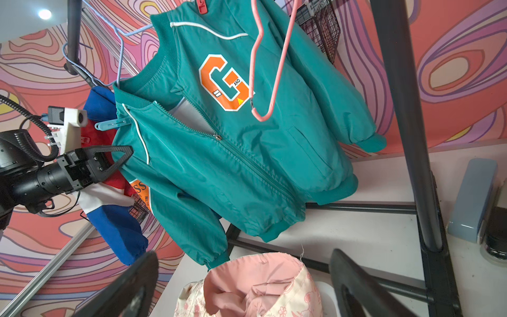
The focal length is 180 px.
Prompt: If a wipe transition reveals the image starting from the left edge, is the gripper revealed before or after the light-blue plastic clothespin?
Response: After.

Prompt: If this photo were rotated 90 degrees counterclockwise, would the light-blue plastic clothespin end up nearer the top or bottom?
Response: Bottom.

